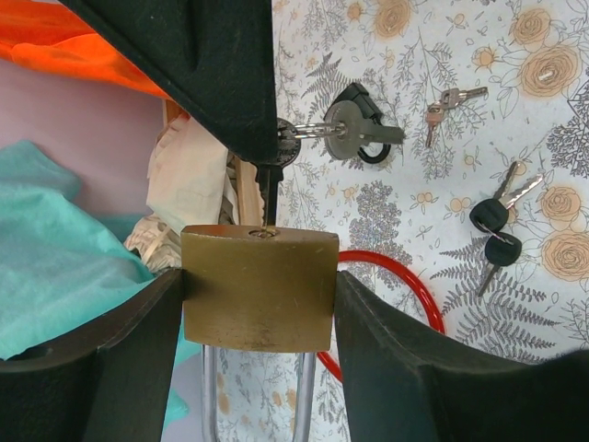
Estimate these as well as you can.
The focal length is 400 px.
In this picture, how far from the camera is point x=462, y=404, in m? Looks like 0.054 m.
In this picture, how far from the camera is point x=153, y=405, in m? Looks like 0.101 m.
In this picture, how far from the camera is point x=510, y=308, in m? Looks like 0.354 m.
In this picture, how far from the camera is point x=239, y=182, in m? Looks like 0.555 m.
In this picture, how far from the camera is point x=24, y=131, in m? Looks like 0.604 m.
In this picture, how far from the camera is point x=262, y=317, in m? Looks like 0.143 m.
